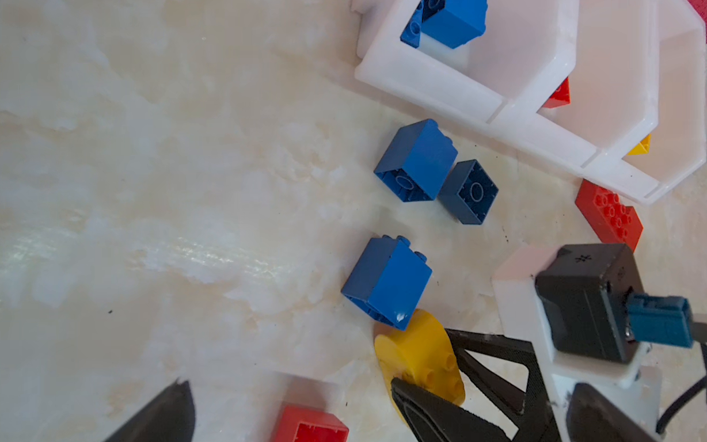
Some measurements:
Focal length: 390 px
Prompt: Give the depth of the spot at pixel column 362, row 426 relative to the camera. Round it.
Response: 0.25m or so.

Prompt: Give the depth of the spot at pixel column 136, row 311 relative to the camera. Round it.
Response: 0.19m or so.

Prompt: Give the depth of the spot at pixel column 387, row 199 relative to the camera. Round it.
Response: 0.26m or so.

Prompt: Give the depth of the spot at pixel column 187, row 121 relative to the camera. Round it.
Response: 0.20m or so.

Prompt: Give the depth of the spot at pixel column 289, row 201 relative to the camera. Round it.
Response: 0.22m or so.

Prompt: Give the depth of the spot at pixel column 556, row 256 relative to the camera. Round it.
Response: 0.16m or so.

